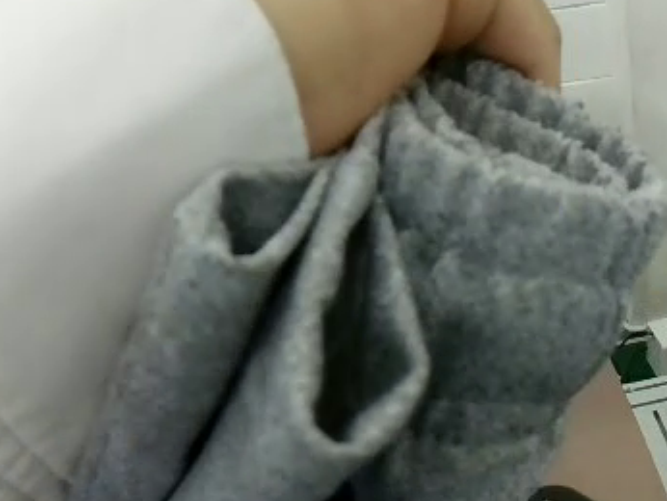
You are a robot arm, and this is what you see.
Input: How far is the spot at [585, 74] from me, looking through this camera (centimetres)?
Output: 158.4
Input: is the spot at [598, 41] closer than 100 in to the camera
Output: Yes.
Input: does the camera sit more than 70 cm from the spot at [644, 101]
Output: Yes.
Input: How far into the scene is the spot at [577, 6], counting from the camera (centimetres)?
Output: 152.2
